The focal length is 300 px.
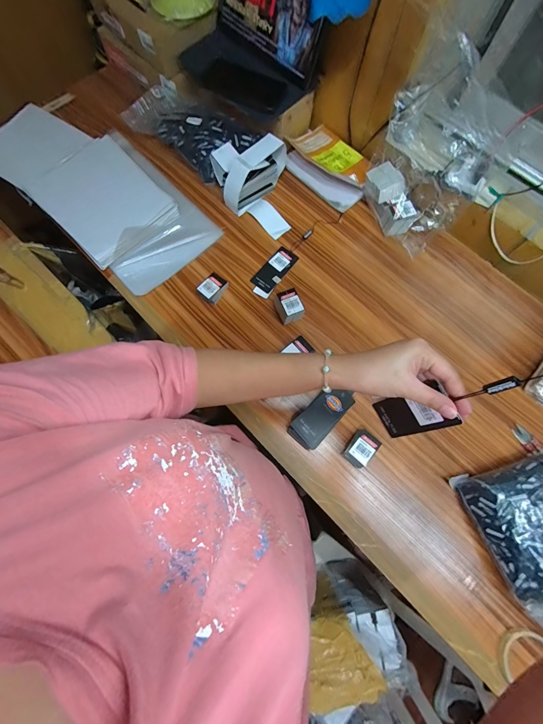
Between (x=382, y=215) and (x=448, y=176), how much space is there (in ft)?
0.43

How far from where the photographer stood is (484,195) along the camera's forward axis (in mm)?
594

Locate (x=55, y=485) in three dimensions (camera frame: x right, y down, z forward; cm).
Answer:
(-12.8, 7.3, 17.9)

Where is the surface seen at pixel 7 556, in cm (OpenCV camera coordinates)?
(-13.0, 9.6, 14.9)

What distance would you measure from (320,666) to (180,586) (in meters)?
0.67

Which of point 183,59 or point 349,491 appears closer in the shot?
point 349,491

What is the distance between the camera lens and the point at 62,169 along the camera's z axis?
69.6 centimetres

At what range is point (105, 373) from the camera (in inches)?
11.44

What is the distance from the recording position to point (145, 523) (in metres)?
0.20

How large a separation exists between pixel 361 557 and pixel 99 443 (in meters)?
1.00

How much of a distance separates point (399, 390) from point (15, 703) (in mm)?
310

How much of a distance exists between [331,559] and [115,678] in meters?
0.91

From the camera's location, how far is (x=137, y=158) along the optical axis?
0.74 meters

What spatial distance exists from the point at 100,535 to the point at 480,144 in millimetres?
673

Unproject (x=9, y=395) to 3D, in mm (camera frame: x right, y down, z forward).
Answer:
(-176, 22, 203)

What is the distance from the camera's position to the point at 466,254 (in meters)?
0.66

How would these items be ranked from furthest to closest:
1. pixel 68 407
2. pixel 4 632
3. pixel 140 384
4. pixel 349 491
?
pixel 349 491
pixel 140 384
pixel 68 407
pixel 4 632

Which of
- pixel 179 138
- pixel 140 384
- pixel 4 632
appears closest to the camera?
pixel 4 632

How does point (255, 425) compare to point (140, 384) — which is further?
point (255, 425)

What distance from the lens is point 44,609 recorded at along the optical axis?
0.488 feet

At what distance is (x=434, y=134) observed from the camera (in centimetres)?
57.9

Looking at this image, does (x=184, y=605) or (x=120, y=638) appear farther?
(x=184, y=605)

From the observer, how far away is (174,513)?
0.722 feet
